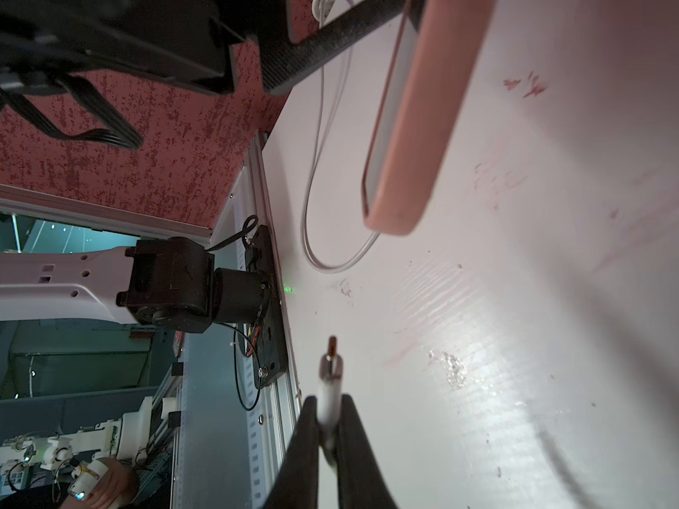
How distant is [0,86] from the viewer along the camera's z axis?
89 mm

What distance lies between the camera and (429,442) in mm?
174

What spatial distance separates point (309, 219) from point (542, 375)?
24.5cm

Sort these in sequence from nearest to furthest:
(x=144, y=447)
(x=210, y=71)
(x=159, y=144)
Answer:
(x=210, y=71) → (x=159, y=144) → (x=144, y=447)

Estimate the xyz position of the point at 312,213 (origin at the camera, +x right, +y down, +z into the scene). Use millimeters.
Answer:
(-31, -43, 321)

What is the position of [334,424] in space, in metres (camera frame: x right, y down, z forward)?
(-0.002, 0.045, 0.082)

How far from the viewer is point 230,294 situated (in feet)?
1.08

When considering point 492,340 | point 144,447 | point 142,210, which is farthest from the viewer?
point 144,447

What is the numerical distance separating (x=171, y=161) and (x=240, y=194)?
5.85 inches

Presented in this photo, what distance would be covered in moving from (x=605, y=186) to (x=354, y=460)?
14.5 centimetres

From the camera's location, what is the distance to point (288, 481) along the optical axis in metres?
0.06

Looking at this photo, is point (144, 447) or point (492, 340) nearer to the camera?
point (492, 340)

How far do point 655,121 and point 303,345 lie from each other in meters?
0.28

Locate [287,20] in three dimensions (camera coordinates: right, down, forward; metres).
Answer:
(-0.021, -0.088, 0.113)

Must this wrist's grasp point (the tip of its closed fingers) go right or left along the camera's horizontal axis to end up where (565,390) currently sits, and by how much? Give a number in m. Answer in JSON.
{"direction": "right", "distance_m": 0.102}

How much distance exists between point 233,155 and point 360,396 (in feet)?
1.65

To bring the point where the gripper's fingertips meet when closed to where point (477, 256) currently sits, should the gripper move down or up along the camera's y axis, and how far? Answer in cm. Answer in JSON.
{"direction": "up", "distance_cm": 4.8}

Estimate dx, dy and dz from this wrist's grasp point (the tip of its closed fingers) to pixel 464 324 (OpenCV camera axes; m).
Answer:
(0.075, -0.012, 0.071)

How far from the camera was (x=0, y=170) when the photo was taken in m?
0.46

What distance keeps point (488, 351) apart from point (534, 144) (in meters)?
0.10

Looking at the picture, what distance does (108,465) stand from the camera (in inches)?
27.37

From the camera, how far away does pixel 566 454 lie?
0.414 feet

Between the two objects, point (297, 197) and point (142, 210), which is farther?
point (142, 210)

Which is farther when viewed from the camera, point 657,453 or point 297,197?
point 297,197

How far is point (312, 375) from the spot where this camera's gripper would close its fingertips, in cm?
19.0

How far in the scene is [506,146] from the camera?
0.16 meters

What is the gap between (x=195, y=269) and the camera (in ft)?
0.97
